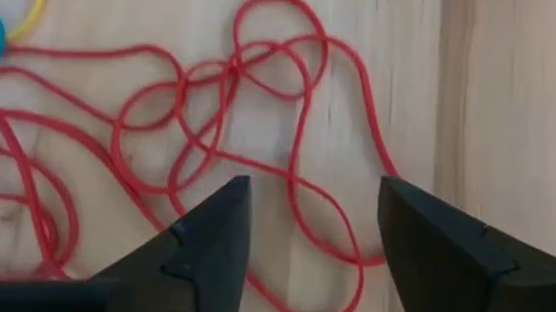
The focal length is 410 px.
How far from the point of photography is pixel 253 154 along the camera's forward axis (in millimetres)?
137

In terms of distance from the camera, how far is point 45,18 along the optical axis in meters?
0.142

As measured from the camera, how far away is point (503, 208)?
13.3cm

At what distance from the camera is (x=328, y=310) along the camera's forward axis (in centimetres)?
13.2

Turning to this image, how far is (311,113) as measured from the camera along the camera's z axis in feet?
0.450

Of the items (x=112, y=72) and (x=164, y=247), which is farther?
(x=112, y=72)

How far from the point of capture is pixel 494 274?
0.062 m

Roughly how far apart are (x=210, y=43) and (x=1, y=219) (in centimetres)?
9.0

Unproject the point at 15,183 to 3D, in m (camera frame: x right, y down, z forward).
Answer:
(-0.087, 0.009, 0.138)

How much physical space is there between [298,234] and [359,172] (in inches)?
1.10

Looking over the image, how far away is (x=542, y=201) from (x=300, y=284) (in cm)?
8.3

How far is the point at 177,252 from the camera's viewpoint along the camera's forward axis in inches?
2.66

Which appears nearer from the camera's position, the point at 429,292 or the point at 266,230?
the point at 429,292

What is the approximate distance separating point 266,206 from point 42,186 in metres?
0.075

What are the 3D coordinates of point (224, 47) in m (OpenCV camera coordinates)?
(-0.018, -0.038, 0.140)

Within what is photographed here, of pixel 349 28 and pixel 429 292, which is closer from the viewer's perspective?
pixel 429 292

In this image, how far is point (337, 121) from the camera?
0.449 feet

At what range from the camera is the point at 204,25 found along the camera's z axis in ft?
0.462

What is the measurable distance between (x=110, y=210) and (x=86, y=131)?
0.028 metres

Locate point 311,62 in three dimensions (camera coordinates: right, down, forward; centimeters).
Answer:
(1.1, -3.2, 13.9)

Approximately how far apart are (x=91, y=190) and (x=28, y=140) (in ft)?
0.093
